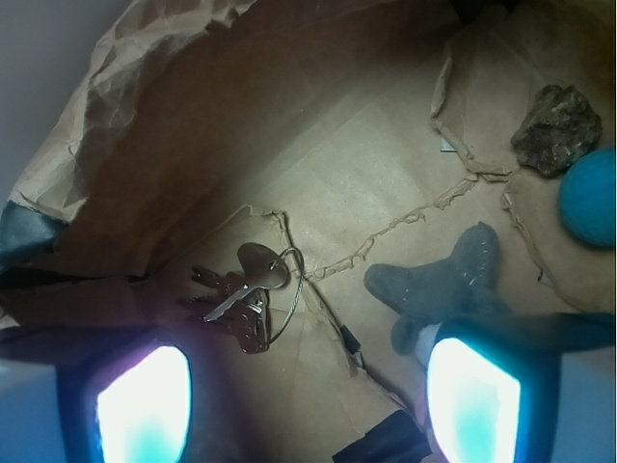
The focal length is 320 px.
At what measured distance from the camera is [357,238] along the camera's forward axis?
0.17 meters

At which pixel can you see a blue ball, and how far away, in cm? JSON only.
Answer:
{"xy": [593, 198], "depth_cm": 11.1}

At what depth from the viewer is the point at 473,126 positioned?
0.499 feet

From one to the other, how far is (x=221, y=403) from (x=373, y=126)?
7.02 inches

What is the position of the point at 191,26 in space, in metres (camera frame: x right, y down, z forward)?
(-0.034, -0.071, 0.103)

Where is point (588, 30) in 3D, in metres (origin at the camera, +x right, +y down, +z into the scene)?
(0.130, -0.091, 0.118)

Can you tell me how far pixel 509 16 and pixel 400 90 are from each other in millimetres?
59

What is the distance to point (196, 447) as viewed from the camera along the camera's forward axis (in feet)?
0.60

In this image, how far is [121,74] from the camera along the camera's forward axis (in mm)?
98

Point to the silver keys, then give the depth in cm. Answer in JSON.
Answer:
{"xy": [245, 291], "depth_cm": 18.1}

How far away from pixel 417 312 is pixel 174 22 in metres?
0.14

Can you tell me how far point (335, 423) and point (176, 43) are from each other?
18.2 cm

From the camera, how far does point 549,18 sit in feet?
0.41

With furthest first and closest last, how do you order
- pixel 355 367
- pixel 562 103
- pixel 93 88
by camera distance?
pixel 355 367, pixel 562 103, pixel 93 88

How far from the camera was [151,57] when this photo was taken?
0.10 meters

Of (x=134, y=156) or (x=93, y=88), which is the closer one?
(x=93, y=88)

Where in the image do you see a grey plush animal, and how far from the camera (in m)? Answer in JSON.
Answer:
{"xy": [443, 284], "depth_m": 0.132}

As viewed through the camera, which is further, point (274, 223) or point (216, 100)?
point (274, 223)

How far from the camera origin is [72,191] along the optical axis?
99 mm

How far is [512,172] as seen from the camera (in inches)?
5.73
